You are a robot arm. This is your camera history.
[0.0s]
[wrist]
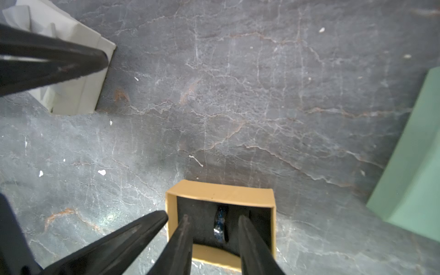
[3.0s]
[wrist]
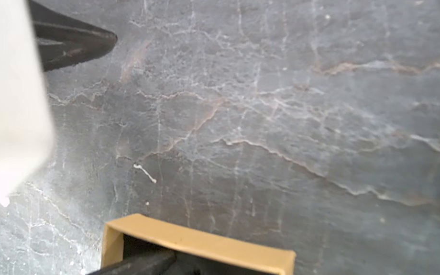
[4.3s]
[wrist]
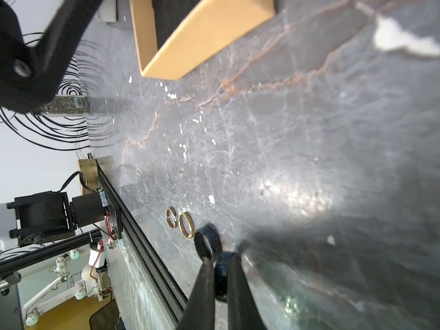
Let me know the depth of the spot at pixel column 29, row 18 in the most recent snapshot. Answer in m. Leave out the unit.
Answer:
0.490
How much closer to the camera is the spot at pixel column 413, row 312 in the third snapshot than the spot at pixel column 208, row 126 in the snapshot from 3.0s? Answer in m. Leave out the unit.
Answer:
0.099
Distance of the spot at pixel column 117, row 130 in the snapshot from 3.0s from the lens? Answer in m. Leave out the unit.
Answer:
0.167
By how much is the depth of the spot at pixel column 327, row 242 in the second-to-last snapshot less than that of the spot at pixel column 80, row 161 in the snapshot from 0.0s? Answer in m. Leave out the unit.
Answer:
0.043
